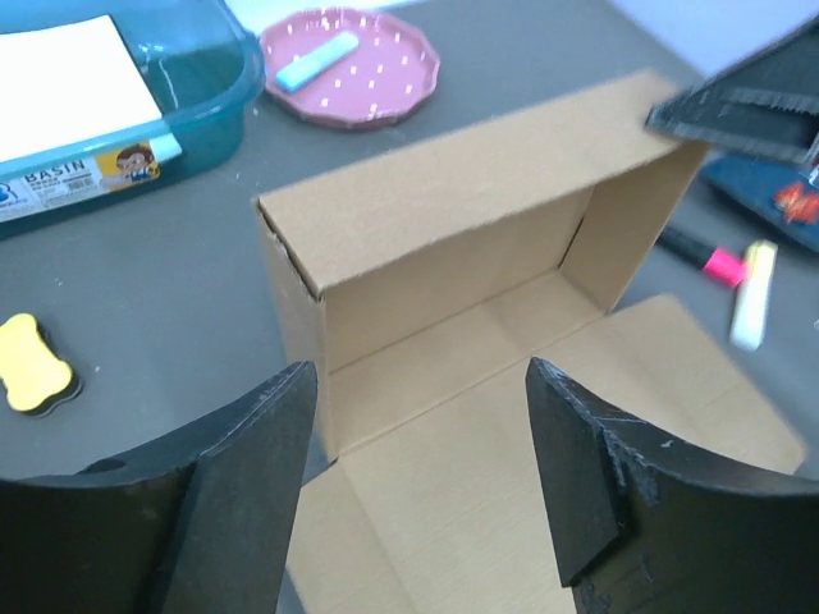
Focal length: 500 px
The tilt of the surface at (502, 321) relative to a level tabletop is 1 deg.
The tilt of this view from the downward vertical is 31 deg.
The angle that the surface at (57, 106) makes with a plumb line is 83 deg.
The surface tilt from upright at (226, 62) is 15 deg.
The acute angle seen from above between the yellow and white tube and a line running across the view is 64 deg.
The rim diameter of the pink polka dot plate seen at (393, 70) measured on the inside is 7.1 inches.
